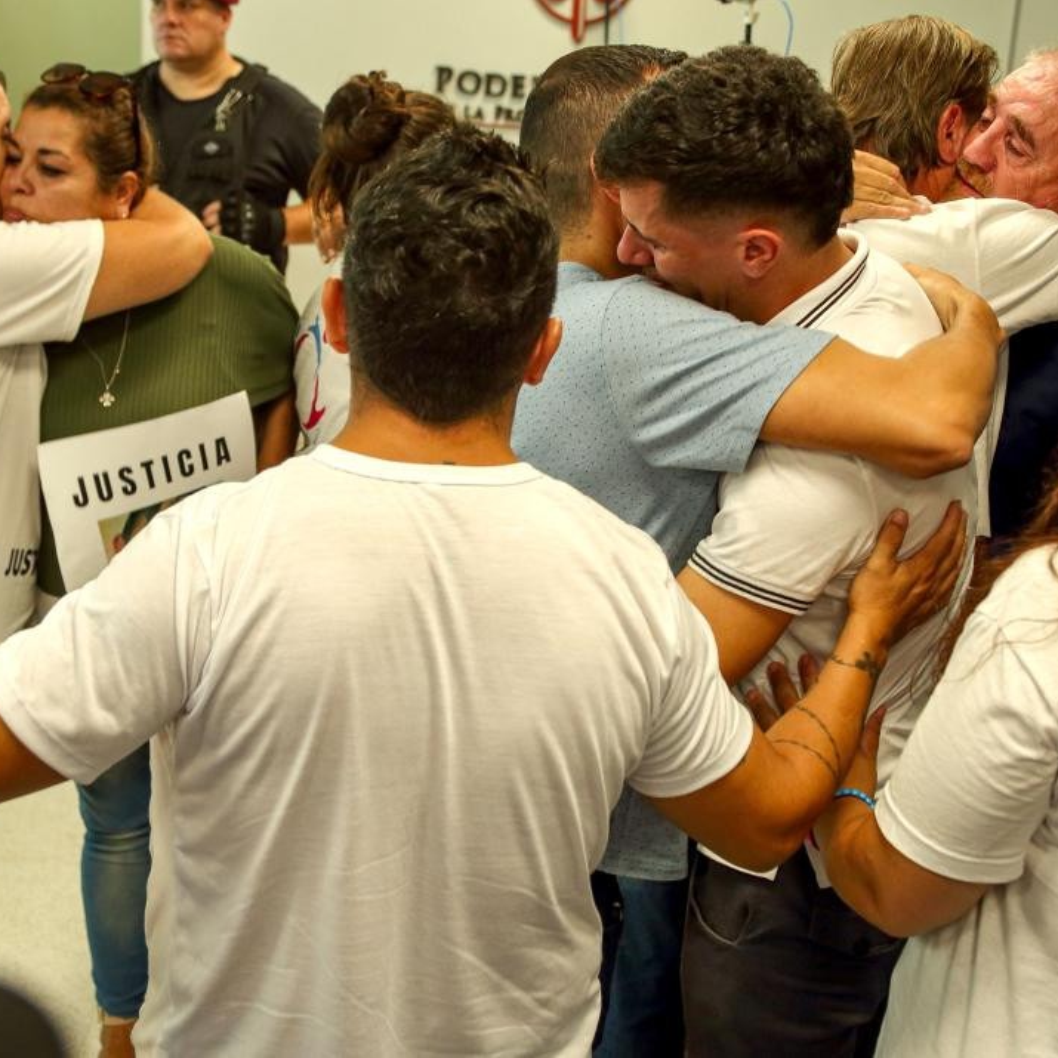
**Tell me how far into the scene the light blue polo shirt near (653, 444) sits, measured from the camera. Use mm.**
It's about 2131 mm away.

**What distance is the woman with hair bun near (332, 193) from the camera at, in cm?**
I'd estimate 267.7 cm.

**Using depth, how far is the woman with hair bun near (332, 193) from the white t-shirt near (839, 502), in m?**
About 0.870 m apart.

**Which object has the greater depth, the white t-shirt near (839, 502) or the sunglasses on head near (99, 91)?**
That would be the sunglasses on head.

